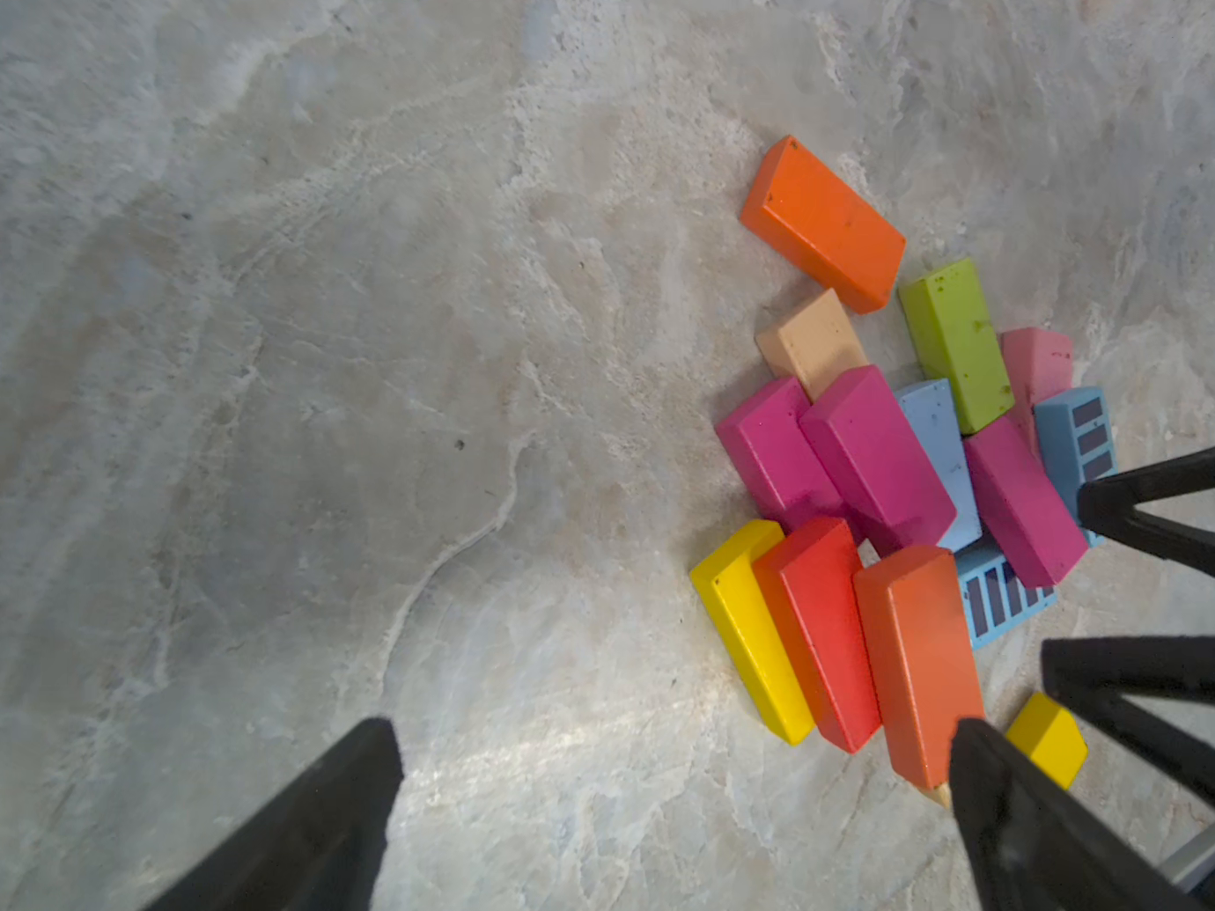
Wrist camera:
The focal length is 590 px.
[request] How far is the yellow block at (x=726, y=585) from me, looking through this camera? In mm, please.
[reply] 180 millimeters, roughly.
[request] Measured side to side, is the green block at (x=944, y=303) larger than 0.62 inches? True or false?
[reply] true
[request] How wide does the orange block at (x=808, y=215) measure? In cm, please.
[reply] Somewhere near 3.2 centimeters.
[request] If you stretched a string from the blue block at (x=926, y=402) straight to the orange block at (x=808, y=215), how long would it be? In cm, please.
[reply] It comes to 8.1 centimeters.
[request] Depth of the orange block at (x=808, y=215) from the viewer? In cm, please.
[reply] Its depth is about 20.3 centimeters.
